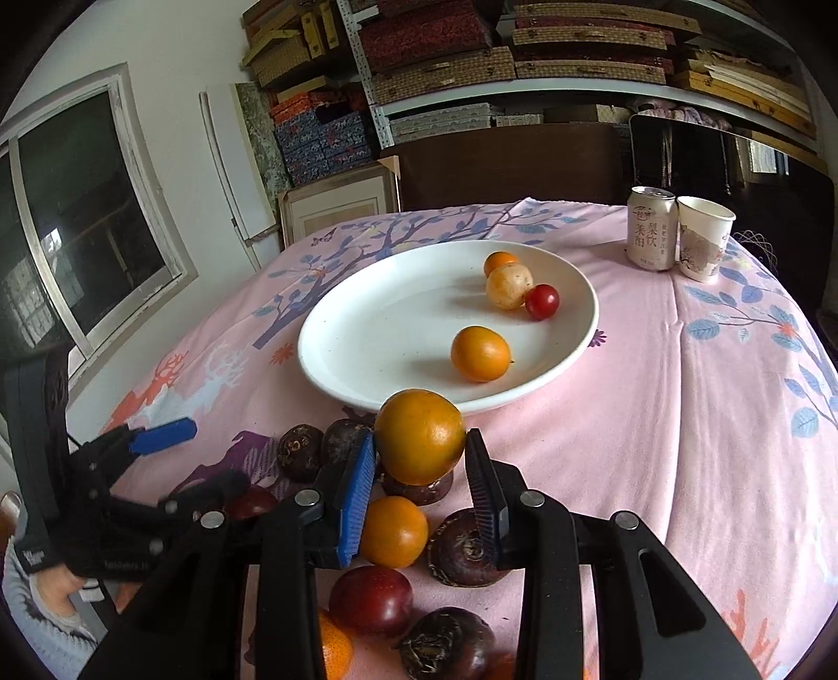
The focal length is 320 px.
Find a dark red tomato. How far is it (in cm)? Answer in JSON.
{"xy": [542, 301], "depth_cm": 24.8}
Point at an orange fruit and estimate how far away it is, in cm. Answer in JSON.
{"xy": [420, 430], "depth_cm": 11.3}
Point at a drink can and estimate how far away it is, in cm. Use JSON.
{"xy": [653, 208], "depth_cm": 25.1}
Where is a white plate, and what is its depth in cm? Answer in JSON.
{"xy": [379, 336], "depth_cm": 29.7}
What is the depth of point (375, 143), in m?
1.151
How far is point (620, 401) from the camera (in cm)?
18.7
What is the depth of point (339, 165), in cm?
127.3
